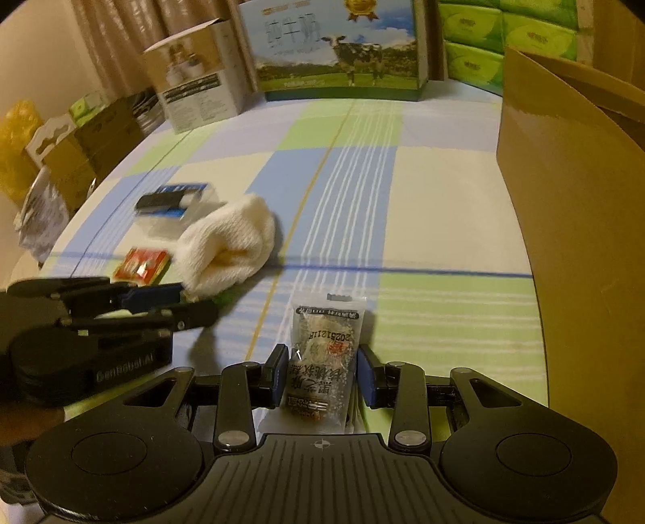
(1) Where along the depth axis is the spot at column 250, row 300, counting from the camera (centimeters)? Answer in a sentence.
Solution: It's about 21.0 cm away.
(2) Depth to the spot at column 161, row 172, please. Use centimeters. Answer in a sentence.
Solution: The depth is 37.8 cm.
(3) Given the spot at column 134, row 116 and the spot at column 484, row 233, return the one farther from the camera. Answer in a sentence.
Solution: The spot at column 134, row 116, it's more distant.
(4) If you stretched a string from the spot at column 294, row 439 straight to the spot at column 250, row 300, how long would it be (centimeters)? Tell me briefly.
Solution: Looks like 15.9 cm.
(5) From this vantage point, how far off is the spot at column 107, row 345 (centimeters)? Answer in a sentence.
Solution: The depth is 10.9 cm.
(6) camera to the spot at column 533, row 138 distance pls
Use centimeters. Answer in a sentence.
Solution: The spot at column 533, row 138 sits about 15.5 cm away.
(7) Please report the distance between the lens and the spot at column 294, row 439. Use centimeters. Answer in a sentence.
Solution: I'd say 5.9 cm.
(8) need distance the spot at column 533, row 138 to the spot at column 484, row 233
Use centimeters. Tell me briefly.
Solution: Roughly 8.4 cm in a straight line.
